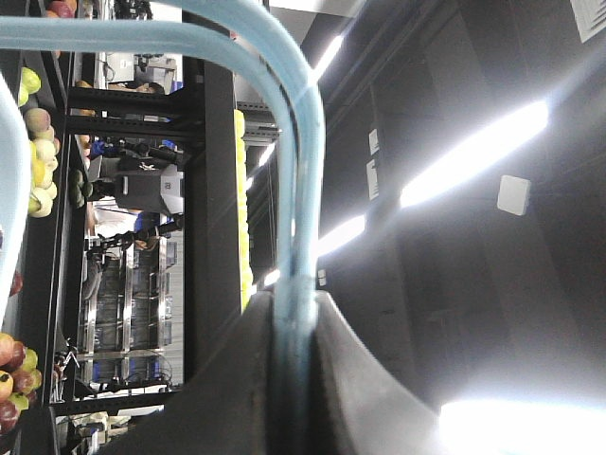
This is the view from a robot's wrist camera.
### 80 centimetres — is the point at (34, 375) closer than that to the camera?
No.

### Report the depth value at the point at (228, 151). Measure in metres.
1.582

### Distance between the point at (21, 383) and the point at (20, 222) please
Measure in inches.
49.0

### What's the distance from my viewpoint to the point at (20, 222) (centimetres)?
22.3

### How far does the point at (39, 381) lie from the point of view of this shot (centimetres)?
139.4

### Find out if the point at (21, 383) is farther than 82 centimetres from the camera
Yes.

